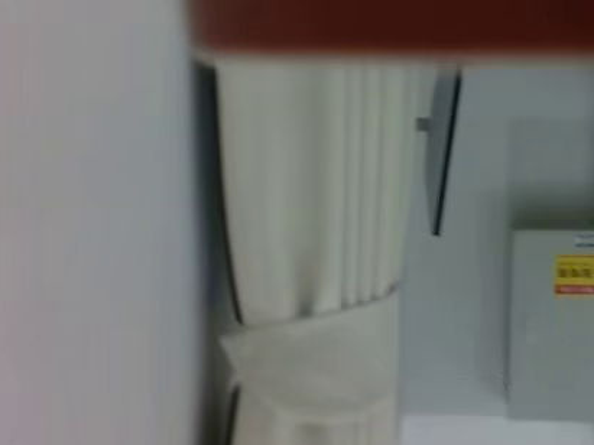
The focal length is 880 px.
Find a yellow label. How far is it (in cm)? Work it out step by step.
Pixel: (583, 275)
Endpoints: (584, 255), (584, 296)
Size in the image = 296 - 255 = 41 px
Physical size: about 13.9 cm
Depth = focal length * physical size / size in the image = 880 * 13.9 / 41 = 298.3 cm
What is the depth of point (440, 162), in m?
1.555
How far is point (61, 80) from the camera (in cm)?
49.4
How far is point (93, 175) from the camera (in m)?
0.536
